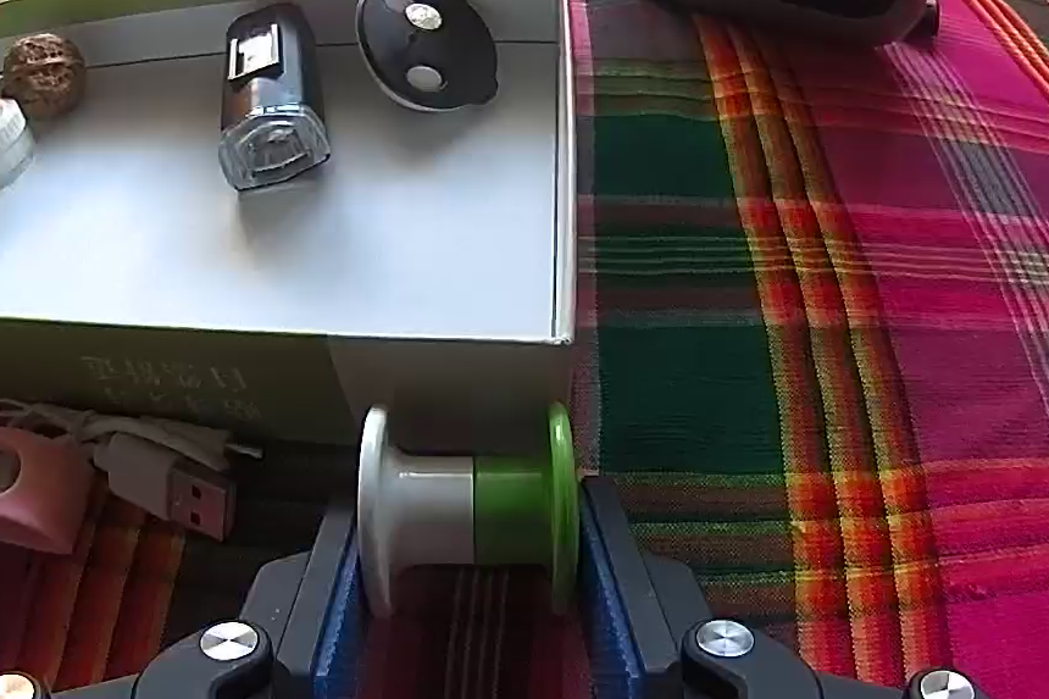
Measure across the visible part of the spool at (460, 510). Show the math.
Real size ≈ 3.0 cm
Endpoints: (357, 512), (577, 509)
Apparent size = √((577 − 357)² + (512 − 509)²) = 220 px
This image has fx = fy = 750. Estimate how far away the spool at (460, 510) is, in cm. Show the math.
Depth = focal length × real size / apparent size = 750 × 3.0 / 220 = 10.2 cm
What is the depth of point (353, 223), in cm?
17.9
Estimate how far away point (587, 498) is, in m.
0.11
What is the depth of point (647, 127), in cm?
20.0
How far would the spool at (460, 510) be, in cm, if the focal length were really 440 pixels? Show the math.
Depth = focal length × real size / apparent size = 440 × 3.0 / 220 = 6.0 cm
